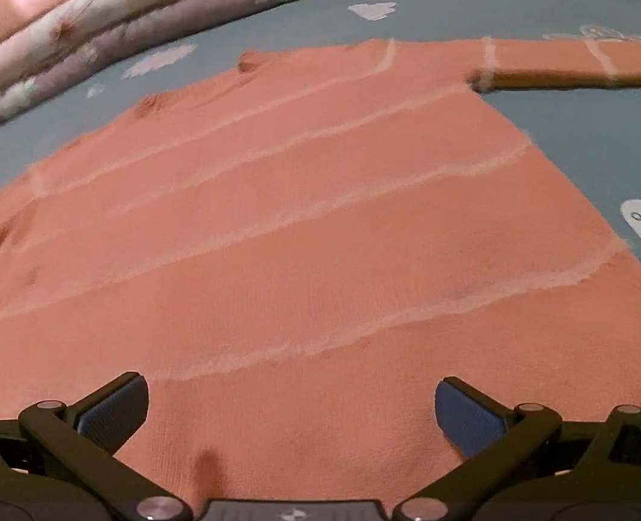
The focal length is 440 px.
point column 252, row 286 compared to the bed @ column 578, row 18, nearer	point column 252, row 286
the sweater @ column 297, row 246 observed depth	9.4 in
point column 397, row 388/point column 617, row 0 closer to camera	point column 397, row 388
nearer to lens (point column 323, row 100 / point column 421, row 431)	point column 421, row 431
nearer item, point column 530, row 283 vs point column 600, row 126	point column 530, row 283
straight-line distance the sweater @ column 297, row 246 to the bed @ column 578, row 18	21.0 in
